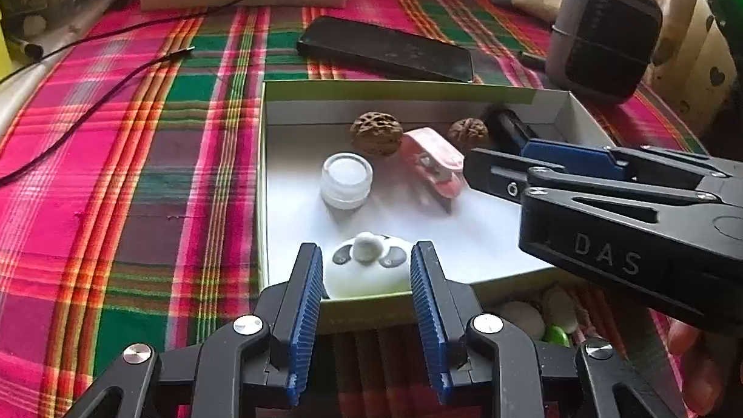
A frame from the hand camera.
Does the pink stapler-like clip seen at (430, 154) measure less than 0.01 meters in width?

Nope.

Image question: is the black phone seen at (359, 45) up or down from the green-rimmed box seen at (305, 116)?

Up.

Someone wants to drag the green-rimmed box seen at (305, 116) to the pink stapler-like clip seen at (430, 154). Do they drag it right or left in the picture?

Right.

